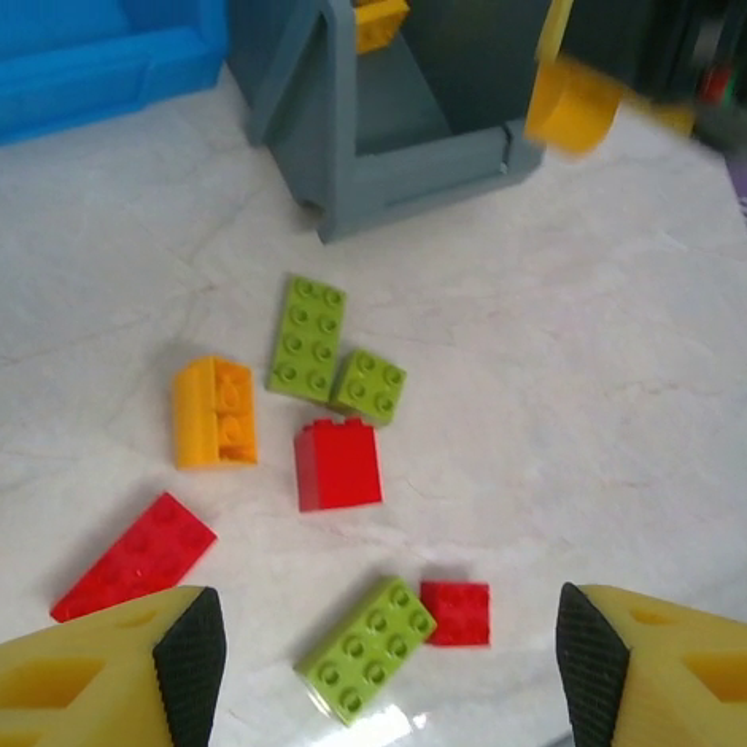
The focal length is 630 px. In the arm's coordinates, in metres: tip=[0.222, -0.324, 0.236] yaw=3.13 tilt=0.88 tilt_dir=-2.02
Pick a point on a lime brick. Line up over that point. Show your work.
Lime brick: at (367, 390)
Spot straight below the gripper: (160, 599)
Gap right in the image ~ 0.089 m
Gap up in the image ~ 0.103 m
Image right, in the arm's axes = (cos(yaw), sin(yaw)) = (cos(3.13), sin(3.13)) = (-1.000, 0.012)
Image up, in the arm's axes = (-sin(yaw), cos(yaw)) = (-0.012, -1.000)
Move = gap right * image right + gap up * image up = 0.089 * (-1.000, 0.012) + 0.103 * (-0.012, -1.000) = (-0.090, -0.102) m
Goal = tip + move = (0.222, -0.324) + (-0.090, -0.102) = (0.132, -0.426) m
Length of the move = sqrt((-0.090)**2 + (-0.102)**2) = 0.136 m
Lined up before moving (within 0.02 m)? 0.136 >= 0.02, so no
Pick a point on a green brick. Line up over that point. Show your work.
Green brick: at (385, 628)
Spot straight below the gripper: (160, 599)
Gap right in the image ~ 0.099 m
Gap up in the image ~ -0.013 m
Image right, in the arm's axes = (cos(yaw), sin(yaw)) = (cos(3.13), sin(3.13)) = (-1.000, 0.012)
Image up, in the arm's axes = (-sin(yaw), cos(yaw)) = (-0.012, -1.000)
Move = gap right * image right + gap up * image up = 0.099 * (-1.000, 0.012) + (-0.013) * (-0.012, -1.000) = (-0.099, 0.014) m
Goal = tip + move = (0.222, -0.324) + (-0.099, 0.014) = (0.123, -0.310) m
Length of the move = sqrt((-0.099)**2 + 0.014**2) = 0.100 m
Lined up before moving (within 0.02 m)? 0.100 >= 0.02, so no
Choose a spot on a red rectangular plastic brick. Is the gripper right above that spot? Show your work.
Red rectangular plastic brick: at (460, 604)
Spot straight below the gripper: (160, 599)
Gap right in the image ~ 0.143 m
Gap up in the image ~ -0.003 m
Image right, in the arm's axes = (cos(yaw), sin(yaw)) = (cos(3.13), sin(3.13)) = (-1.000, 0.012)
Image up, in the arm's axes = (-sin(yaw), cos(yaw)) = (-0.012, -1.000)
Move = gap right * image right + gap up * image up = 0.143 * (-1.000, 0.012) + (-0.003) * (-0.012, -1.000) = (-0.143, 0.005) m
Goal = tip + move = (0.222, -0.324) + (-0.143, 0.005) = (0.079, -0.319) m
Length of the move = sqrt((-0.143)**2 + 0.005**2) = 0.143 m
Lined up (within 0.02 m)? 0.143 >= 0.02, so no
